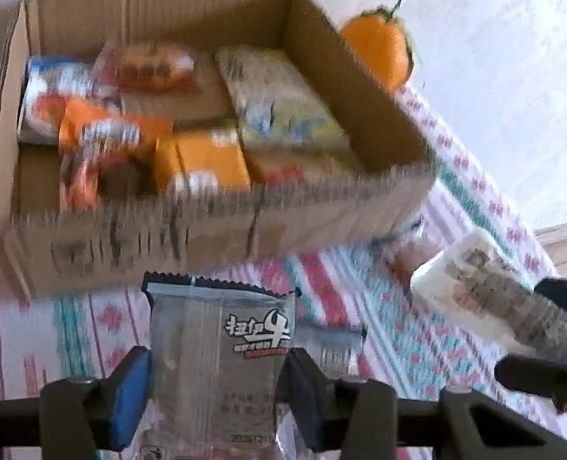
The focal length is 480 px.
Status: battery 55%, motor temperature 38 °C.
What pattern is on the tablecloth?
Colourful stripes and small motifs
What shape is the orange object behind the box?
It is round, like a small pumpkin or fruit.
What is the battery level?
The battery level is 55%.
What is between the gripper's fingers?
A silvery-grey packet
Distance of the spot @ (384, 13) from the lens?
40.7 cm.
